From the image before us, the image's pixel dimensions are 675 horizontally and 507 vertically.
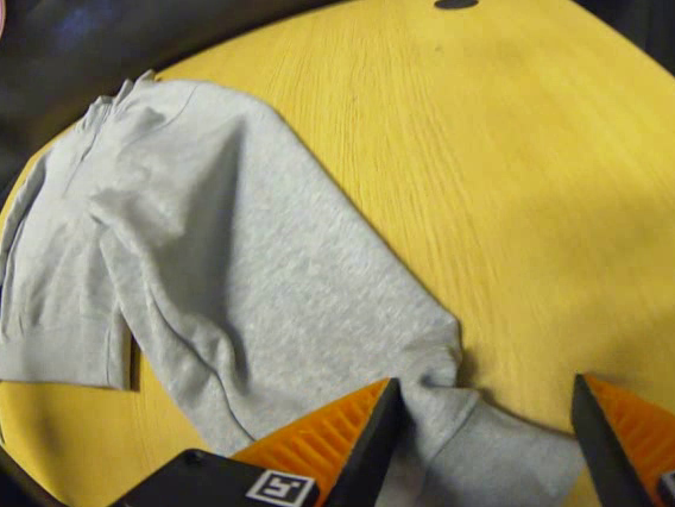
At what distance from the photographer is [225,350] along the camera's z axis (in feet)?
0.630

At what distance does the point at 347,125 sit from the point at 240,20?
41.7cm

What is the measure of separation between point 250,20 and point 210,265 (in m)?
0.505

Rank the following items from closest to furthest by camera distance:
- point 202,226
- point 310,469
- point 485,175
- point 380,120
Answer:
point 310,469 < point 485,175 < point 202,226 < point 380,120

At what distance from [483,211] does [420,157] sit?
0.065m

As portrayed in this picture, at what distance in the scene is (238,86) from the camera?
40.4 centimetres

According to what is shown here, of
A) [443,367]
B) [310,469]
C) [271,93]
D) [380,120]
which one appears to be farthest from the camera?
[271,93]

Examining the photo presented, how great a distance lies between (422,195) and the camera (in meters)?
0.217

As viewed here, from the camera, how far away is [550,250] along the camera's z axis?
0.167 m

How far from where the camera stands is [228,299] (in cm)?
21.8

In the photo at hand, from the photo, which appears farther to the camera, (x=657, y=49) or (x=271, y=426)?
(x=657, y=49)

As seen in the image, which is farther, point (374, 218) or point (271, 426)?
point (374, 218)

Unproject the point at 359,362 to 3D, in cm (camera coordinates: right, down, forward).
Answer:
(0.7, 5.7, 17.2)

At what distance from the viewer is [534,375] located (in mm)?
141

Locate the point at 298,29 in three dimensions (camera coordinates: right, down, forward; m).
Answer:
(-0.087, -0.344, 0.454)

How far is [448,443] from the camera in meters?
0.128

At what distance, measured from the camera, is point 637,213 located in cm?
15.4

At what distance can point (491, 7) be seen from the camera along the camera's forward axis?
33.3cm

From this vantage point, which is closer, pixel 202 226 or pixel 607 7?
pixel 202 226

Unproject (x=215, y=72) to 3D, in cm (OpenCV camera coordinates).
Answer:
(-19.8, -27.1, 46.6)

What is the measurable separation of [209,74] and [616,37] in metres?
0.512

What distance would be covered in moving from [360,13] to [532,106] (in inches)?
13.20

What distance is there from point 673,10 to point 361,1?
1.653 feet
